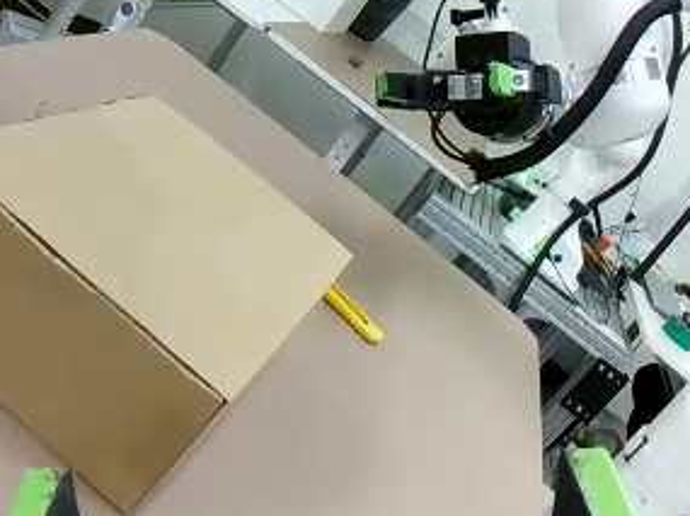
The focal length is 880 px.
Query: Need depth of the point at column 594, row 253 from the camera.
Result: 85 in
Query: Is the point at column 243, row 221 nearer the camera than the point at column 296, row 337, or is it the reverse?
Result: The point at column 243, row 221
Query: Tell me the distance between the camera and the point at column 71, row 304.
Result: 14 in
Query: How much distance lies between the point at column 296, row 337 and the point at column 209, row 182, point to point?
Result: 6 in
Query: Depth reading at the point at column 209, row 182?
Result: 21 in
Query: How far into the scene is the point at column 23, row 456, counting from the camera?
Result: 15 in
